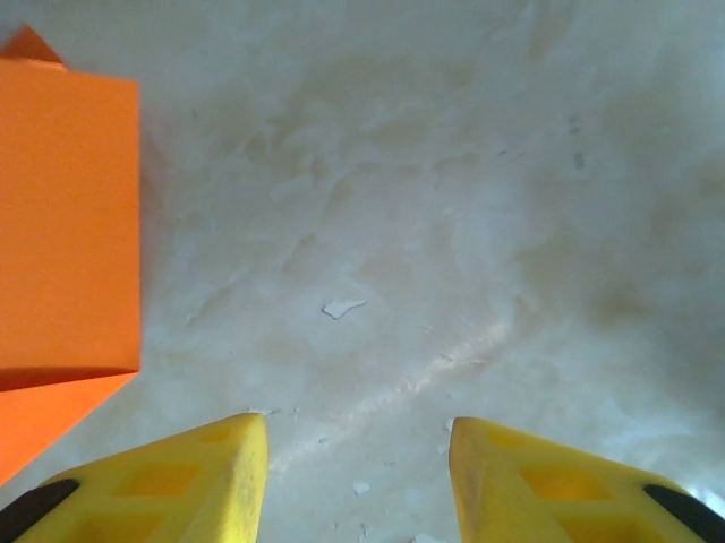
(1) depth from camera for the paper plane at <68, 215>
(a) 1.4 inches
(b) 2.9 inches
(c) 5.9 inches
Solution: c
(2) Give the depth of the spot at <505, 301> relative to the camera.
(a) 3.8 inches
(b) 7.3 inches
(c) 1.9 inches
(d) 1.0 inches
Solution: b
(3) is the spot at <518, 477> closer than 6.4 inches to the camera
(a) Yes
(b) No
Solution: a
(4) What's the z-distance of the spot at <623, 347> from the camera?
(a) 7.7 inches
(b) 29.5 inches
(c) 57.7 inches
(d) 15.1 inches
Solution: a
